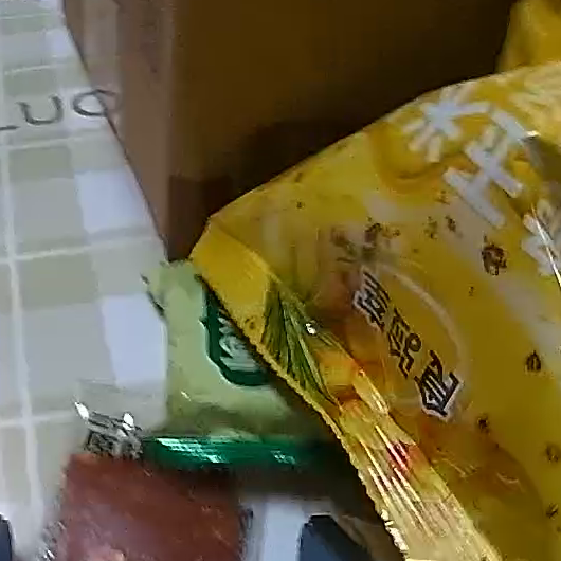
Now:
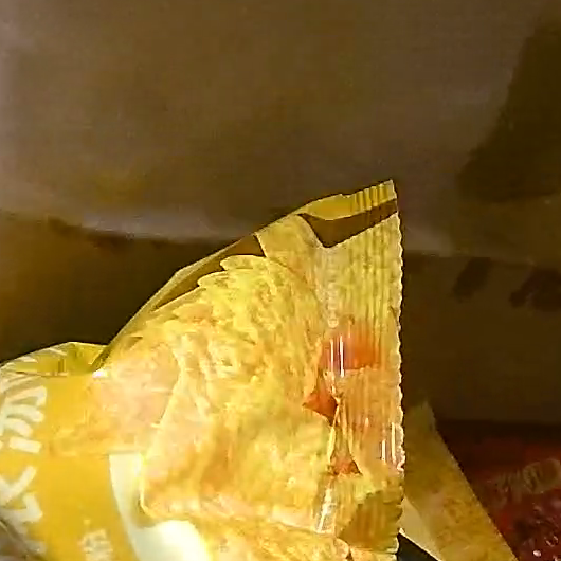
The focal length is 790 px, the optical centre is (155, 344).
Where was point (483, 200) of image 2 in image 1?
out of view
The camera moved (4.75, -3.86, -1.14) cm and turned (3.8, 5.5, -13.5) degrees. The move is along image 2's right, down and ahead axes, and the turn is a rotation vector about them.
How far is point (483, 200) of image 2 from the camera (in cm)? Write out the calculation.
Same point in image 1: out of view, so can't triangulate
Depth ≈ 18.1 cm
